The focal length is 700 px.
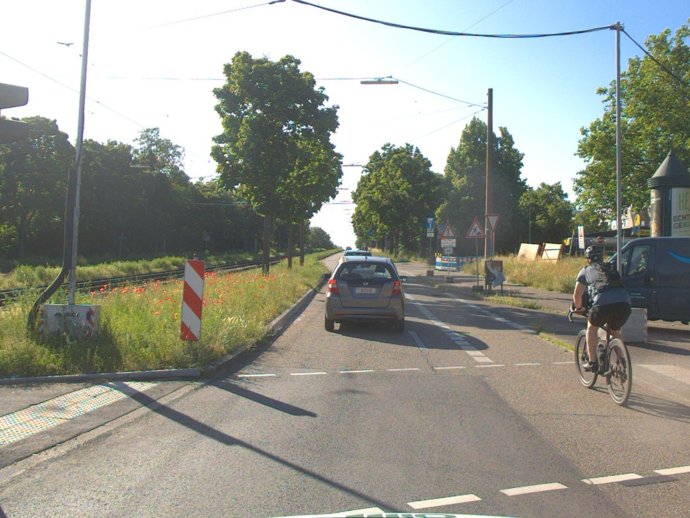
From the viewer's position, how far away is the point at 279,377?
8919 mm

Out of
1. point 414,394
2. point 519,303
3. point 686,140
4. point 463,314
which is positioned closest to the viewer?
point 414,394

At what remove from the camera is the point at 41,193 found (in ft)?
189

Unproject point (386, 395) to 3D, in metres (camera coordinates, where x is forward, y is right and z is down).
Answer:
(8.06, 0.48, 1.50)

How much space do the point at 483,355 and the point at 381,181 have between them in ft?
219

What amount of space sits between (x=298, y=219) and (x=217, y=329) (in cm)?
3051

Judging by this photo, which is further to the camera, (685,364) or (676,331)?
(676,331)

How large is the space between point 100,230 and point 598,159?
153 feet

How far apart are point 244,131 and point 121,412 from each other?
64.7 feet

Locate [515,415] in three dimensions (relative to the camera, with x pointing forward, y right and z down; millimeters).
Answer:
(7098, 1747, 1521)

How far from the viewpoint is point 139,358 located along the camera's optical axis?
8.98 meters

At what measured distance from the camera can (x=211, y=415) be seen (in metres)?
6.95

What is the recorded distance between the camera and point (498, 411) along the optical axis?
7251 millimetres

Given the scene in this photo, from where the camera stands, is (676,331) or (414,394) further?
(676,331)

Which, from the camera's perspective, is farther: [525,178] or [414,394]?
[525,178]

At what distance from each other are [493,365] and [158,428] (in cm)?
557

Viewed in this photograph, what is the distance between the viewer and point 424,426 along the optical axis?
6511 mm

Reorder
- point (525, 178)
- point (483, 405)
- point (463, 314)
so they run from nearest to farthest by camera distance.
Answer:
point (483, 405)
point (463, 314)
point (525, 178)

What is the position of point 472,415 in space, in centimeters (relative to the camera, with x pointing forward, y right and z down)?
(698, 129, 150)

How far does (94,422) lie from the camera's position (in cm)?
654

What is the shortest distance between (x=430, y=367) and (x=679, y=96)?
4249 centimetres

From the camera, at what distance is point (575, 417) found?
7191mm

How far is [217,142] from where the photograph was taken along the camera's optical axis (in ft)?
90.6
